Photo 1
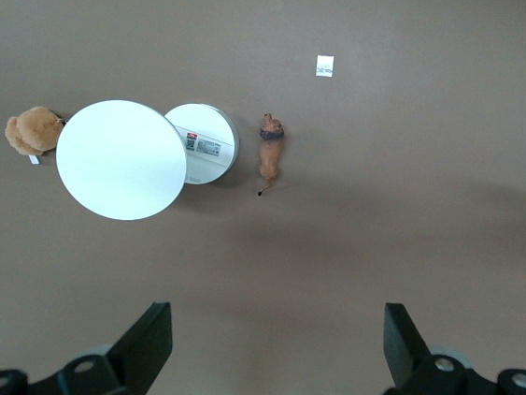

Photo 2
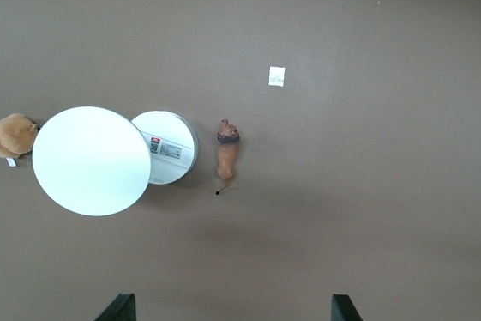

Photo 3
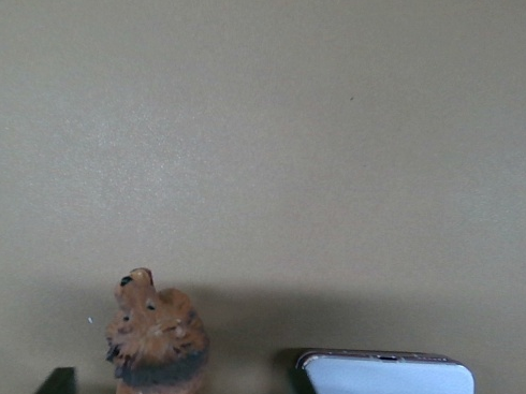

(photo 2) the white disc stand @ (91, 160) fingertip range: 9.9 inches.
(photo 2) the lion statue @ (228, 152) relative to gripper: 1.2 inches left, 2.7 inches up, 13.7 inches forward.
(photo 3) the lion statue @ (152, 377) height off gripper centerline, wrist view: 0.8 inches up.
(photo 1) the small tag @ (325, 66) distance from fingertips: 17.1 inches.
